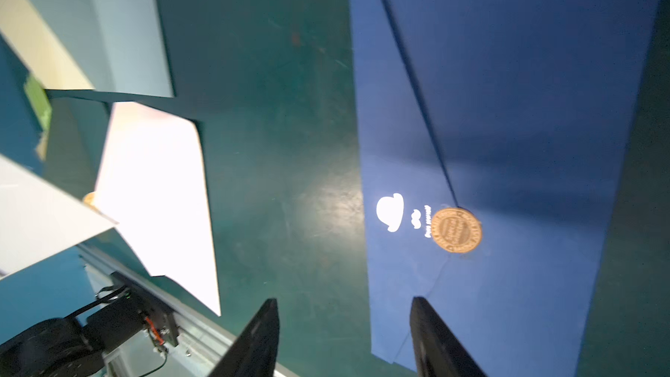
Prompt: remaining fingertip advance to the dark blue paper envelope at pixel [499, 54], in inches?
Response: approximately 2.1 inches

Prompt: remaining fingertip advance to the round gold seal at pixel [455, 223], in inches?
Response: approximately 1.8 inches

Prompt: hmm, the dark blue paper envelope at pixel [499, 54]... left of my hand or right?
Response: right

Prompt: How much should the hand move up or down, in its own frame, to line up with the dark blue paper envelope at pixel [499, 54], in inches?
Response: up 3.2 inches

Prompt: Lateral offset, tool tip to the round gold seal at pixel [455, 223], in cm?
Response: right 6.0 centimetres

